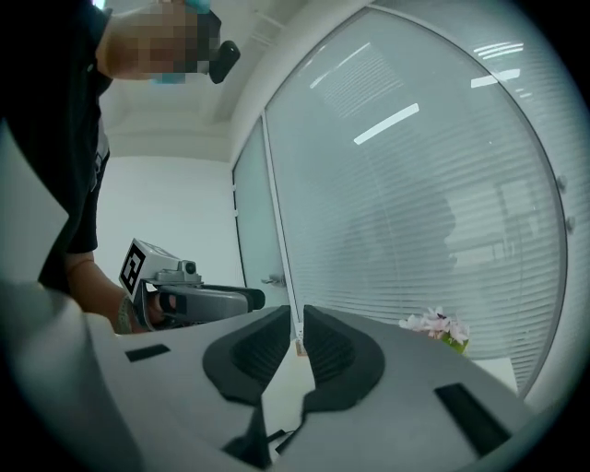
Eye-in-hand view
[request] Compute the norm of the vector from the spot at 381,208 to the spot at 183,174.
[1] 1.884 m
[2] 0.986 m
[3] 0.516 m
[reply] 1
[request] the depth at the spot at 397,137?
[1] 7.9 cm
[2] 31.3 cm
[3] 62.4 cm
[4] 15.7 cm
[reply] 2
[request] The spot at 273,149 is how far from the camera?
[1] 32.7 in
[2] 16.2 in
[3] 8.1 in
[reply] 1
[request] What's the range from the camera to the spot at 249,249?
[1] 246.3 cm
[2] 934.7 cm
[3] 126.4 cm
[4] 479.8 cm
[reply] 3
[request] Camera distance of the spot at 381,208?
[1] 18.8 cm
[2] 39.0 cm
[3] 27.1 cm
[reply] 2
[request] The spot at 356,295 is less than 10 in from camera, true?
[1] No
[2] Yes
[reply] 1
